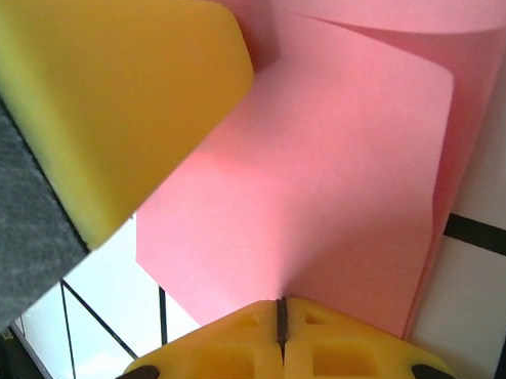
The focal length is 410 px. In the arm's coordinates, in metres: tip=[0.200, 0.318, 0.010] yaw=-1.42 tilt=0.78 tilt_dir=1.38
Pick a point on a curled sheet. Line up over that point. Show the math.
Curled sheet: pixel (314, 197)
Where the gripper would land: (292, 317)
Gap right in the picture ≈ 0.008 m
Gap up in the picture ≈ 0.031 m
Picture right, in the arm's axes = (cos(yaw), sin(yaw)) = (cos(-1.42), sin(-1.42)) = (0.150, -0.989)
Picture up, in the arm's axes = (-sin(yaw), cos(yaw)) = (0.989, 0.150)
Move = gap right · picture right + gap up · picture up = 0.008 · (0.150, -0.989) + 0.031 · (0.989, 0.150) = (0.032, -0.003) m
Target = tip + move = (0.200, 0.318) + (0.032, -0.003) = (0.232, 0.315) m
Distance to move = √(0.032² + (-0.003)²) = 0.032 m
Lined up before moving (within 0.02 m)? 0.032 ≥ 0.02, so no
